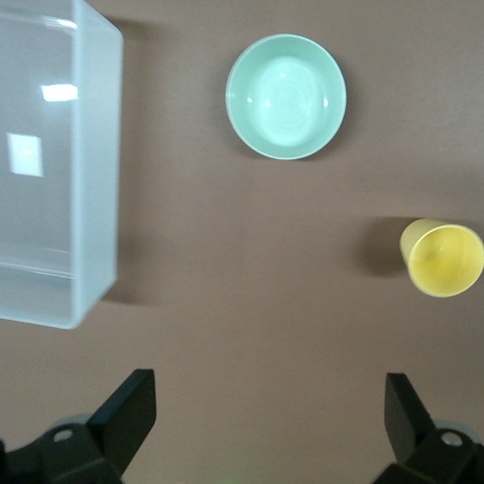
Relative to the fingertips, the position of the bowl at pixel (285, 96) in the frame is higher.
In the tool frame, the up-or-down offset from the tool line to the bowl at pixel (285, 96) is 20.4 centimeters up.
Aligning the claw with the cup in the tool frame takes 18.4 centimeters to the right and 2.0 centimeters up.
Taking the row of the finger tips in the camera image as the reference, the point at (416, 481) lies below it.
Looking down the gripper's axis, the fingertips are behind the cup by 29.7 centimeters.
